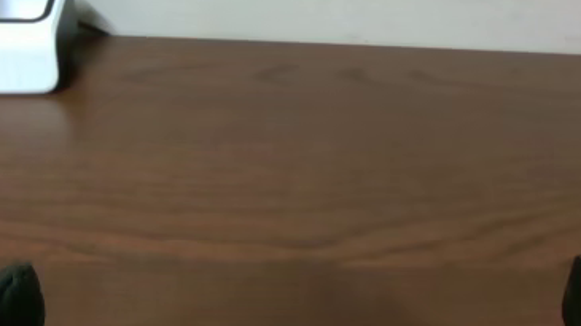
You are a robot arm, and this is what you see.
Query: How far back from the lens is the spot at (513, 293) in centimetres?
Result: Roughly 31.7 centimeters.
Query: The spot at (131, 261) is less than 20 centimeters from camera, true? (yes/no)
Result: No.
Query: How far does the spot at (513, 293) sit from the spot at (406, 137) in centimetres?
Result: Roughly 17.0 centimeters.
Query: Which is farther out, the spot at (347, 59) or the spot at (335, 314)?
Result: The spot at (347, 59).
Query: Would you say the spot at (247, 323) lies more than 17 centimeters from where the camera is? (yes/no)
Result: Yes.
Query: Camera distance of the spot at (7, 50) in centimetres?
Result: Roughly 44.2 centimeters.
